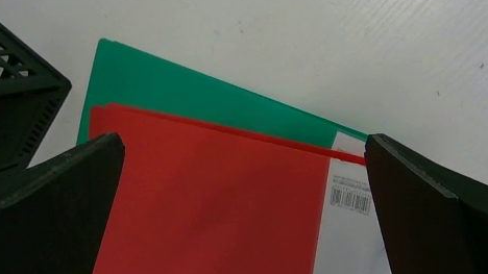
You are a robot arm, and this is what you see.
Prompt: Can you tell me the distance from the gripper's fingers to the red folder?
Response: 18.8 centimeters.

